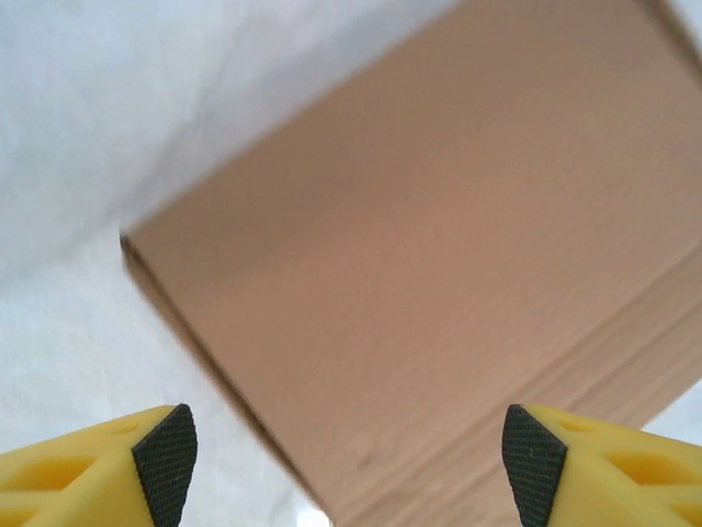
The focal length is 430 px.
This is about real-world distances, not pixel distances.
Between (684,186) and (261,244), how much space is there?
0.207 m

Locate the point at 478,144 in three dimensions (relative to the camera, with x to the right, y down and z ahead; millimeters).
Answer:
(63, -57, 203)

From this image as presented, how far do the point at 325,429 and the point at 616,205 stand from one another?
0.569 ft

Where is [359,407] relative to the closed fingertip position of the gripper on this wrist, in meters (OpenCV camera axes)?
(0.006, 0.029, 0.099)

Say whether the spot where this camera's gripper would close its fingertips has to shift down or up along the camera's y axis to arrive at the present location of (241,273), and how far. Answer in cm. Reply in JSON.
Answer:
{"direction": "up", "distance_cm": 3.1}

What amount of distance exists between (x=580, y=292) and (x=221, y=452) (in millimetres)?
207

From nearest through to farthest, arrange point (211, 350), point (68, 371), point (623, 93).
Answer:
point (211, 350) → point (623, 93) → point (68, 371)

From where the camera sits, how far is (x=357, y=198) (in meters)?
0.197

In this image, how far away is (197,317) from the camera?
0.189 m

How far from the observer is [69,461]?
0.069 meters

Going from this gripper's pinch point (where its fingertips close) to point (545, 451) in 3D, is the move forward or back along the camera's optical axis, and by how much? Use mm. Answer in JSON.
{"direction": "back", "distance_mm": 18}

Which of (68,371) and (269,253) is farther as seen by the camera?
(68,371)

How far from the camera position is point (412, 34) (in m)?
0.204

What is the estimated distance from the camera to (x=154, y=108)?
0.240 meters

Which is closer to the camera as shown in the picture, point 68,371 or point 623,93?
point 623,93

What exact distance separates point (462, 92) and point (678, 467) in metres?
0.179

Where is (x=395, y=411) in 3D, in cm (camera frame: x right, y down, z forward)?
(2.3, 6.5, 19.3)

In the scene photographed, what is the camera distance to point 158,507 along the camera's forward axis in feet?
0.251

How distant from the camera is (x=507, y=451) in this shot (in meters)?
0.091

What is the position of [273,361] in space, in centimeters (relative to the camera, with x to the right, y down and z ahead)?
(-3.1, 4.3, 19.0)

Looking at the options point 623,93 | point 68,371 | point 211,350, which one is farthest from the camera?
point 68,371

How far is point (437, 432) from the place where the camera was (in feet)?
0.633

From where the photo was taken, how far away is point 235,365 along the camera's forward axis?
18.9 centimetres

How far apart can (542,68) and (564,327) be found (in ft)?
0.409

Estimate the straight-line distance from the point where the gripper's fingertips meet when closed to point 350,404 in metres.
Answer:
0.103

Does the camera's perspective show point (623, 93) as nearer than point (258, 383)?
No
